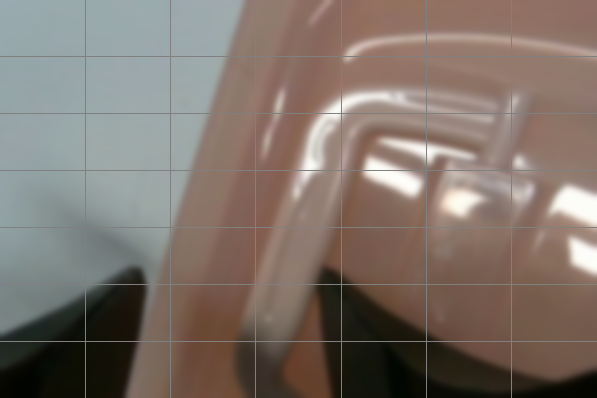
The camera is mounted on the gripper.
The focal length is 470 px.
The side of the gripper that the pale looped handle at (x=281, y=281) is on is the right.
